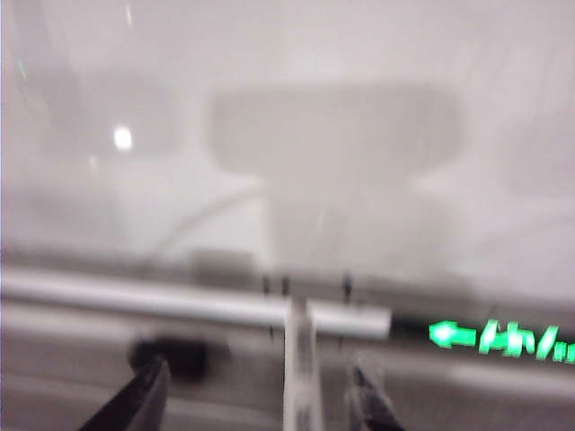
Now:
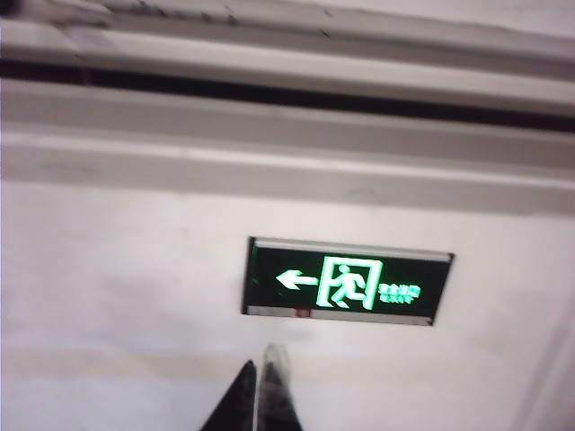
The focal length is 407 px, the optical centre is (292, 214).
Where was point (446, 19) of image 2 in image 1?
out of view
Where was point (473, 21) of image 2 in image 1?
out of view
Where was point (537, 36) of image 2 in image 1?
out of view
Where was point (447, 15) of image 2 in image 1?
out of view
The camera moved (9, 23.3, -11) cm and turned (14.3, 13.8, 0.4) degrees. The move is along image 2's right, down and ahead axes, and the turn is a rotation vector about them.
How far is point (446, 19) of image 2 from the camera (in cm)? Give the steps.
Same point in image 1: out of view, so can't triangulate
Depth ≈ 31.7 cm
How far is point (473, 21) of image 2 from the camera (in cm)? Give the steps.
Same point in image 1: out of view, so can't triangulate
Depth ≈ 32.0 cm
